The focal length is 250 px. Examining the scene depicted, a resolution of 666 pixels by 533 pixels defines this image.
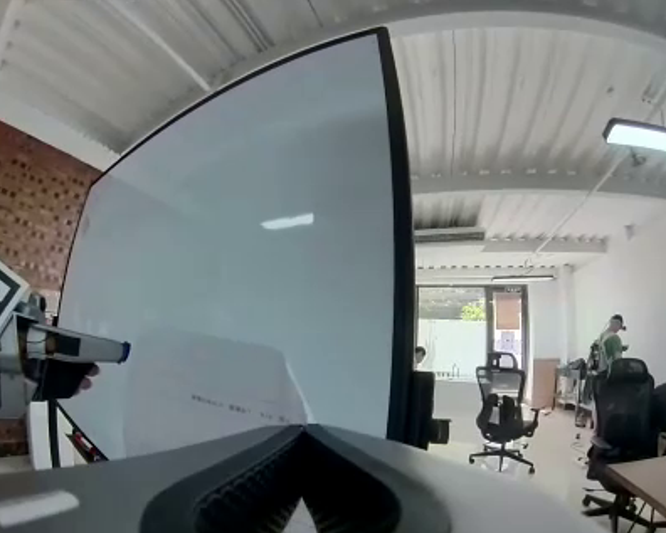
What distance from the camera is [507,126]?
1.827 metres

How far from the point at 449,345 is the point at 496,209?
237.2 centimetres

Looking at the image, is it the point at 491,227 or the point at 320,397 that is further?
the point at 491,227

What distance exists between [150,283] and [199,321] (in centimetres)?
17.4

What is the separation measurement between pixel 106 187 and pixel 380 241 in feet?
3.150

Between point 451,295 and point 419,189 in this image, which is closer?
point 419,189

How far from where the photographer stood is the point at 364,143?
1.025 feet

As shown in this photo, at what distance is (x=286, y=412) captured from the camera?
231 millimetres

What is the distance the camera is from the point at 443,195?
2601 mm

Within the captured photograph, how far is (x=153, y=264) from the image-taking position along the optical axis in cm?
41.5

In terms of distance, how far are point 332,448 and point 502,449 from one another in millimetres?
3385

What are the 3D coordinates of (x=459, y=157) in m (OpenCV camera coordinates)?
(1.201, -1.047, 2.267)

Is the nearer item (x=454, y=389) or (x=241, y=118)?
(x=241, y=118)

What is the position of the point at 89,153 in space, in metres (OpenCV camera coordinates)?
(-2.040, -1.070, 1.572)

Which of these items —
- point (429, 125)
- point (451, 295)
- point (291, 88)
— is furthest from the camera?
point (451, 295)

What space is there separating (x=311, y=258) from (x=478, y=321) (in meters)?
4.634

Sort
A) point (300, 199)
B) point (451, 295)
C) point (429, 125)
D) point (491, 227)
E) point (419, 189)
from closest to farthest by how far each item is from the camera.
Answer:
point (300, 199) → point (429, 125) → point (419, 189) → point (491, 227) → point (451, 295)

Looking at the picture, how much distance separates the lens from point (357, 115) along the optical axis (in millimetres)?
333

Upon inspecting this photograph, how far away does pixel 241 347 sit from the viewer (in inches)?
11.33

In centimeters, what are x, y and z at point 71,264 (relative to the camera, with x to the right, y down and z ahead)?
(-96.3, -4.3, 66.7)

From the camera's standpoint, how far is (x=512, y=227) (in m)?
3.157

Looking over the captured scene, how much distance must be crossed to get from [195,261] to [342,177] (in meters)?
0.253

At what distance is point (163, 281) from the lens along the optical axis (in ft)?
1.273
